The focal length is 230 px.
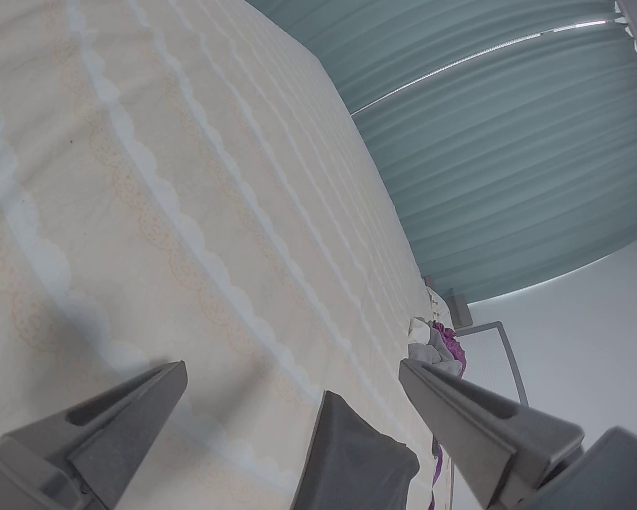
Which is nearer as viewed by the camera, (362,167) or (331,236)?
(331,236)

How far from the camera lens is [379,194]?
0.889 meters

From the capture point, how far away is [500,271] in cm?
157.4

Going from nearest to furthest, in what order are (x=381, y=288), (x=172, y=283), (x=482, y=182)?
(x=172, y=283) < (x=381, y=288) < (x=482, y=182)

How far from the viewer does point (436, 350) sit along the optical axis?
0.610 metres

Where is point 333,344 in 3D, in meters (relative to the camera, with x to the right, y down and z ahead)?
(0.017, 0.096, 0.243)

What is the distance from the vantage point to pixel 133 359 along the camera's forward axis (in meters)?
0.083

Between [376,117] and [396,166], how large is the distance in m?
0.336

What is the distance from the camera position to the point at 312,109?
47.8 cm

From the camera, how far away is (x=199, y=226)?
14.0 cm

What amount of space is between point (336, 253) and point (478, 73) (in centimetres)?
158.3

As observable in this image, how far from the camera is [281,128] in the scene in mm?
296

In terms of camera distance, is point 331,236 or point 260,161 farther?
point 331,236

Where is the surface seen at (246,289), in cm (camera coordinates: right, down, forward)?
(-5.1, 2.5, 16.1)

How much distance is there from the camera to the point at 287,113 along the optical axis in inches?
13.14

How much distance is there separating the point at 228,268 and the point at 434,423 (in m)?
0.143

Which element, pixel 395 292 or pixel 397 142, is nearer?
pixel 395 292

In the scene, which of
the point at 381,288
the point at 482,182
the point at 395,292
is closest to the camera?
the point at 381,288

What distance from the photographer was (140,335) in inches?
3.52

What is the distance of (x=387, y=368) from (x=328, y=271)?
22.0 cm

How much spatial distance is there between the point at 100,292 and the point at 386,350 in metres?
0.411

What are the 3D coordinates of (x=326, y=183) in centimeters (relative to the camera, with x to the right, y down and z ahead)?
(1.3, -11.8, 37.7)

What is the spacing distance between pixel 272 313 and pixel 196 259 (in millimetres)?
74
